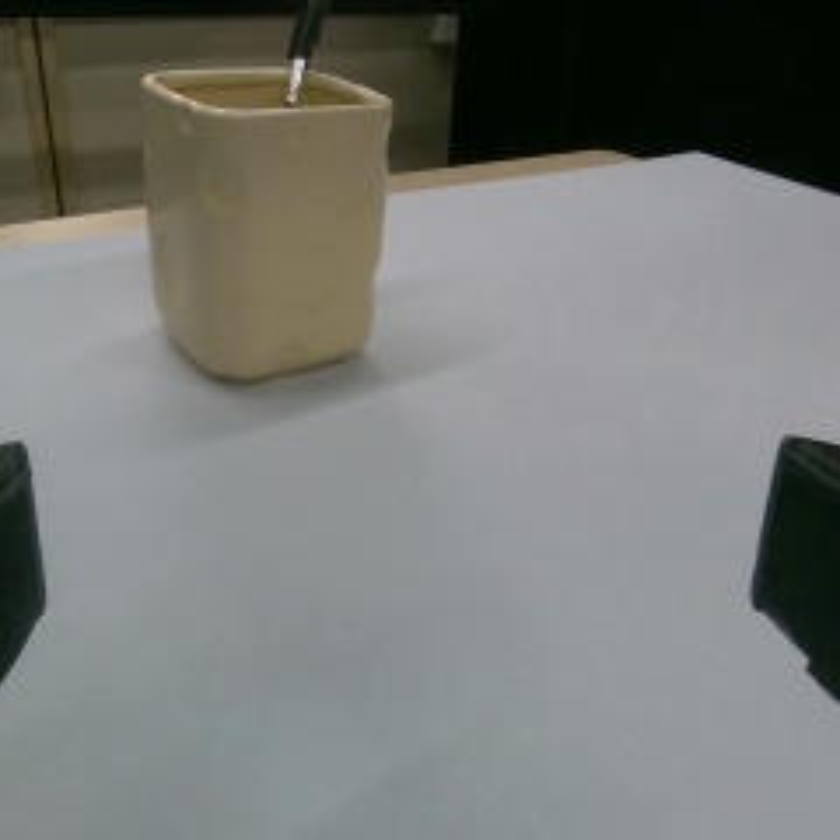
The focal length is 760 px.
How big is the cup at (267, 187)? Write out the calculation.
Physical size ≈ 13.4 cm
Endpoints: (267, 71), (267, 376)
Size in the image = 376 - 71 = 305 px
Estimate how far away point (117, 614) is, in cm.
21.3
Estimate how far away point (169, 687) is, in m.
0.19
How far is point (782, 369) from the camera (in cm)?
35.5
